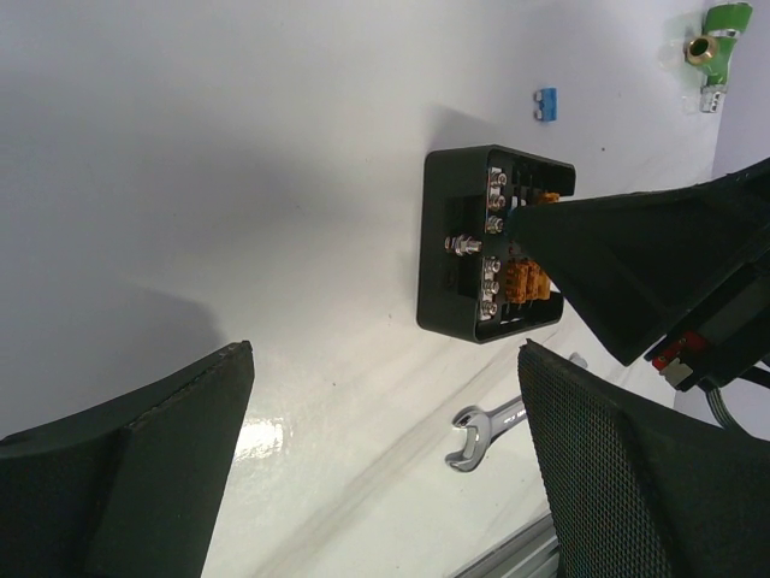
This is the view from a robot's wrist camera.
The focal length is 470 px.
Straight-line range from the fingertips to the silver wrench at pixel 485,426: 0.153 m.
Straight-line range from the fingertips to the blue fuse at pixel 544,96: 0.207 m.
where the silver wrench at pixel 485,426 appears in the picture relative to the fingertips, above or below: Below.
